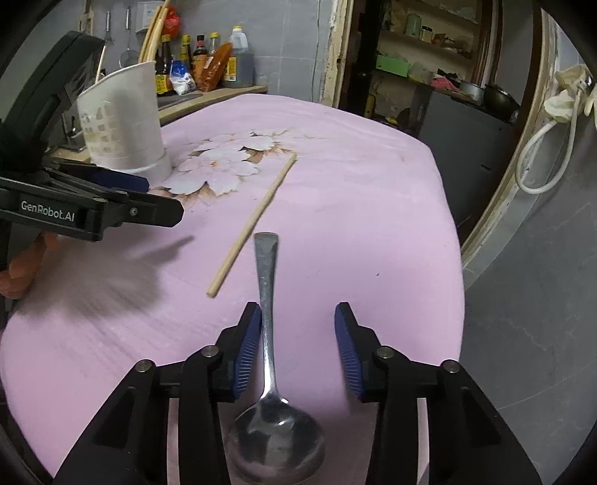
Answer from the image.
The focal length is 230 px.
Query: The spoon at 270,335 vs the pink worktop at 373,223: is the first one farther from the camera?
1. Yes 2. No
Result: 2
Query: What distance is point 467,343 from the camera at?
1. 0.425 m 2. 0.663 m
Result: 2
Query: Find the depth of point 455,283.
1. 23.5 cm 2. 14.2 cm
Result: 2
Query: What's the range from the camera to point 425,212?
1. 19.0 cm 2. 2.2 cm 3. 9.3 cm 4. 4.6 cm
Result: 1
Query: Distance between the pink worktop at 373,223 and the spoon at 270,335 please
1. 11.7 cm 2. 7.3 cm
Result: 1
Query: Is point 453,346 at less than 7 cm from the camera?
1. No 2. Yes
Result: 1
